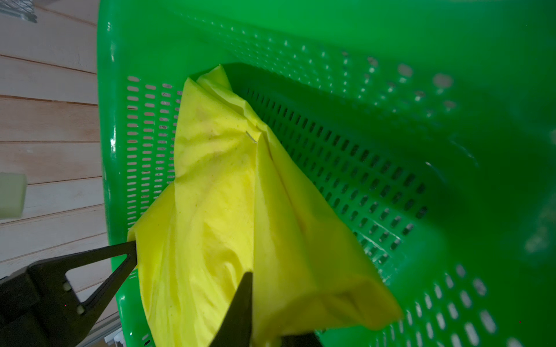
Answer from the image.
larger camera distance the point at <232, 316> or the point at <58, 122> ... point at <58, 122>
larger camera distance the point at <199, 125> or the point at <407, 181> ... point at <199, 125>
larger camera distance the point at <152, 16> or the point at <79, 36> ... point at <79, 36>
the point at <210, 225> depth estimate (millimetres) ... 156
point-to-point distance the point at <232, 316>–the point at <79, 36> (millimetres) ... 422
est. distance the point at <58, 122> to the point at <210, 225> (millimetres) ... 357
